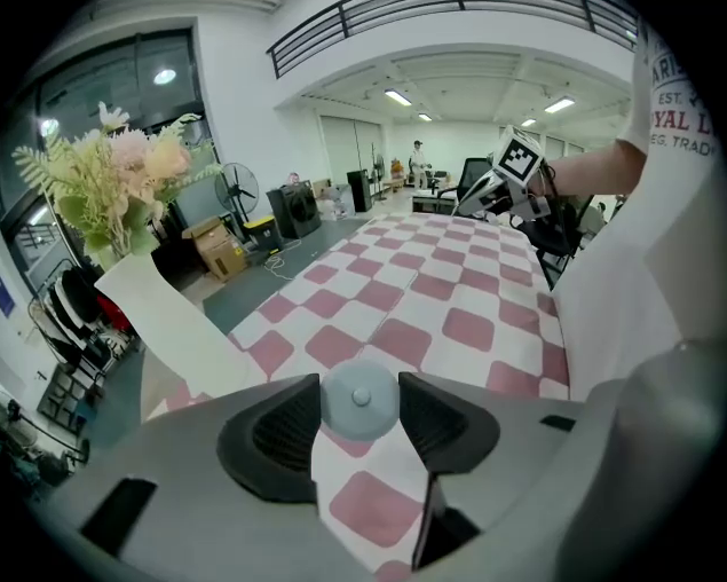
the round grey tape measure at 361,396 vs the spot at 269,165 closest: the round grey tape measure at 361,396
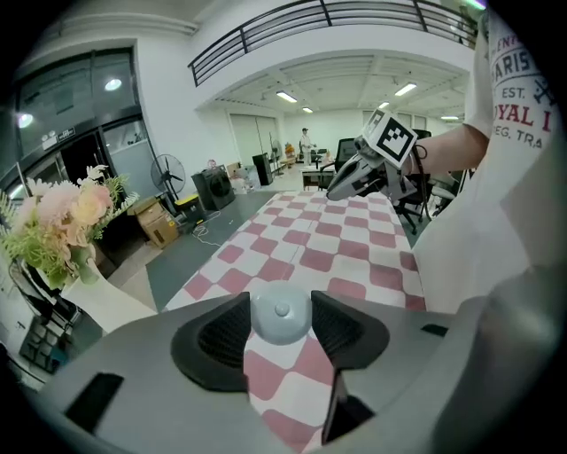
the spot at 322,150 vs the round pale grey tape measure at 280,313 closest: the round pale grey tape measure at 280,313
